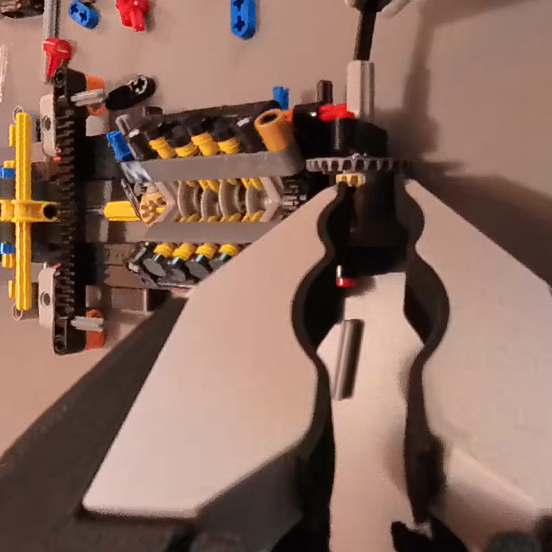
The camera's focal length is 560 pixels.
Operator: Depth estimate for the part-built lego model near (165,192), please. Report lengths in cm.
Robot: Estimated at 17.5 centimetres.
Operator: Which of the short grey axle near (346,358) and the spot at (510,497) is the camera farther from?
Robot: The more distant is the short grey axle near (346,358).
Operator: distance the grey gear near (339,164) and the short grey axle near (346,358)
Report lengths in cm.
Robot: My estimate is 5.7 centimetres.
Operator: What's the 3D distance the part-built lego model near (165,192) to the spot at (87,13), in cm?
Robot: 10.8 centimetres
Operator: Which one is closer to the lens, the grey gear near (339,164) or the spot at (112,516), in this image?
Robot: The spot at (112,516), it seems.
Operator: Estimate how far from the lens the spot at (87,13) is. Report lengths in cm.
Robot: Depth: 23.5 centimetres.
